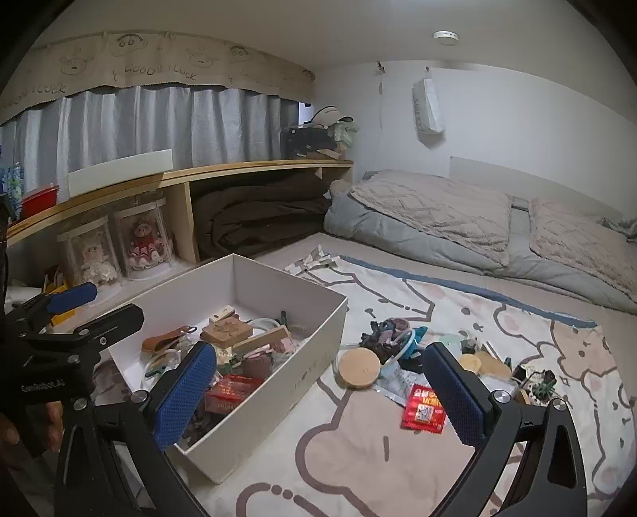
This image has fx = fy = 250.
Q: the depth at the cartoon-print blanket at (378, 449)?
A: 24.5 cm.
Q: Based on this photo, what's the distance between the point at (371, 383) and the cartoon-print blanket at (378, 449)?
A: 11.5 cm.
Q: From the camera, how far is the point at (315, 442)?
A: 25.9 cm.
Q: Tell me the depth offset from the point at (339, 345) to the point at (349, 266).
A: 31.2 cm.
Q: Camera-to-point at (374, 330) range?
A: 42.1 cm.
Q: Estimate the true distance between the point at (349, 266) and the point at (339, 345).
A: 34.8 cm.
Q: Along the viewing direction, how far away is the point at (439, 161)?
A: 107.4 cm.
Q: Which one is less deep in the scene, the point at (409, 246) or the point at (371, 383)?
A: The point at (371, 383).
